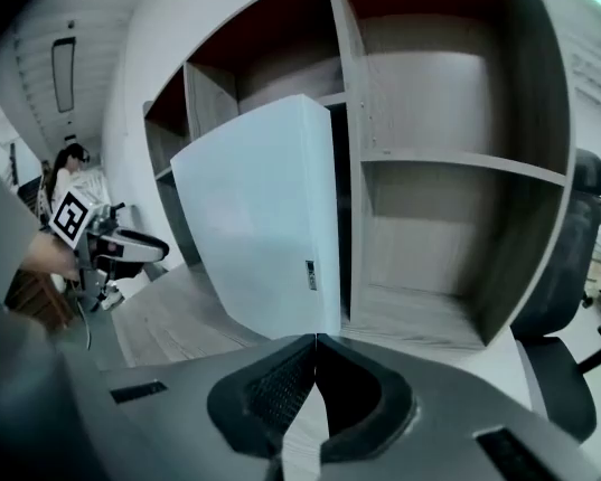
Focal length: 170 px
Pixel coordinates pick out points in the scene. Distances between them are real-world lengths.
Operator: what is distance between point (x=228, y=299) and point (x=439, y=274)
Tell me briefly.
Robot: approx 43.0 centimetres
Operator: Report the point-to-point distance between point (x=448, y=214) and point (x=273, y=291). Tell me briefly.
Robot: About 31.8 centimetres.
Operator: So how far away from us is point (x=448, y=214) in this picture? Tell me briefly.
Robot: Estimated at 23.8 centimetres.
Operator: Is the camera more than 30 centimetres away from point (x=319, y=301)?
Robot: Nope
